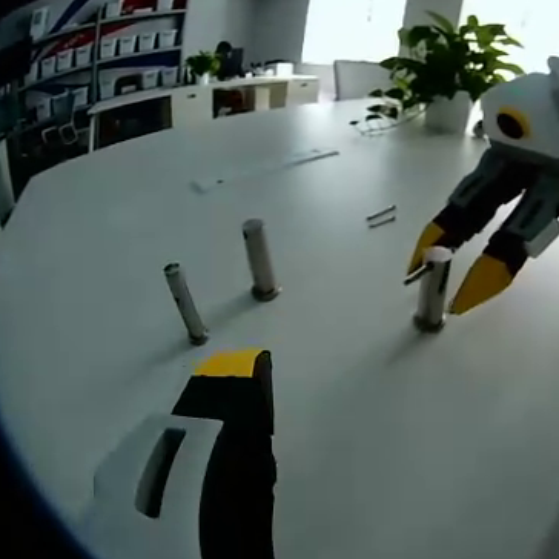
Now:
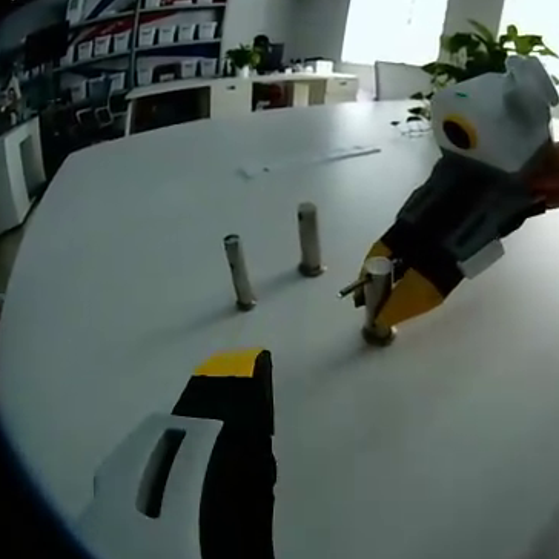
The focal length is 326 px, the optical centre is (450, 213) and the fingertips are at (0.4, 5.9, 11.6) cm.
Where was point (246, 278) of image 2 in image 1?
[194, 309]
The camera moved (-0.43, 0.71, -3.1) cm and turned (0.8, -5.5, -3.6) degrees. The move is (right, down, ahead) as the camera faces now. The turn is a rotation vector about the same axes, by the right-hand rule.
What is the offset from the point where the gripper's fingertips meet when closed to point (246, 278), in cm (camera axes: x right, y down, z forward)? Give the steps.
Match in image 1: (194, 309)
Lens distortion: too large to triangulate
Depth by eye ≈ 21.2 cm
Right of the camera ≈ -15.7 cm
Down from the camera ≈ 5.0 cm
Offset = (right, down, depth) - fingertips = (-15.7, 5.0, 21.2) - (0.4, 5.9, 11.6) = (-16.1, -0.9, 9.6) cm
Would closing now pinch that exact spot? no
